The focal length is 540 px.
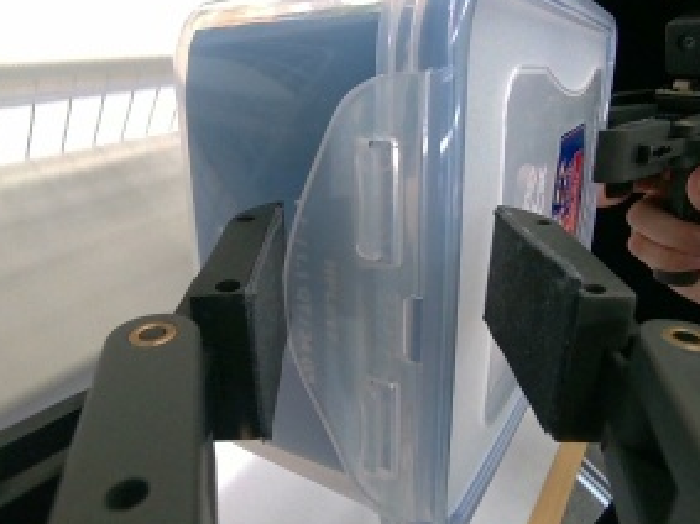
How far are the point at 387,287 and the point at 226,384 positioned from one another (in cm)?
4.2

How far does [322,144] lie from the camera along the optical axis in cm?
11.7

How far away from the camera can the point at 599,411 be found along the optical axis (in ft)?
0.272

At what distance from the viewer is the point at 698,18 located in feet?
0.899

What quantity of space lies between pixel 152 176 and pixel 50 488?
1.253ft

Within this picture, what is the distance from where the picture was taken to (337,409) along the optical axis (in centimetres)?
13.9

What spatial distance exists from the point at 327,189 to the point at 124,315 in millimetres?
249

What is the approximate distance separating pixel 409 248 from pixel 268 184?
1.91 inches

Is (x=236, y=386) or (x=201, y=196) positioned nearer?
(x=236, y=386)

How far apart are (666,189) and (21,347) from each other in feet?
1.172

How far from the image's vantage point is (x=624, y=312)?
7.7 cm

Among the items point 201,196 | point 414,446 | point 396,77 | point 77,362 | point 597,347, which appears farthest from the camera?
point 77,362

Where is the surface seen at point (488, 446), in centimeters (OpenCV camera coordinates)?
(4.7, 6.2, 18.0)

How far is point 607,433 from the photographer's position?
82 mm

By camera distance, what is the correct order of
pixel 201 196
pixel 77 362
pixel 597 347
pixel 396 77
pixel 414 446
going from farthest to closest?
pixel 77 362
pixel 201 196
pixel 414 446
pixel 396 77
pixel 597 347

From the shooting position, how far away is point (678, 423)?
60mm

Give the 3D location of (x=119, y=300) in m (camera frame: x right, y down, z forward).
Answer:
(-0.141, 0.024, 0.330)

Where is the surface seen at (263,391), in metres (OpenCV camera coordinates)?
(-0.014, 0.021, 0.087)

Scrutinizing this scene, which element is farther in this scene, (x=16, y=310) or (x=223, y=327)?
(x=16, y=310)

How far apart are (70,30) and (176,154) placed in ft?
0.458

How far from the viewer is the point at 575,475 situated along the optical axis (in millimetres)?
453

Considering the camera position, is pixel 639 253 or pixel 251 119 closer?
pixel 251 119

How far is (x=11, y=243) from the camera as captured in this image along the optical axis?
0.320 m
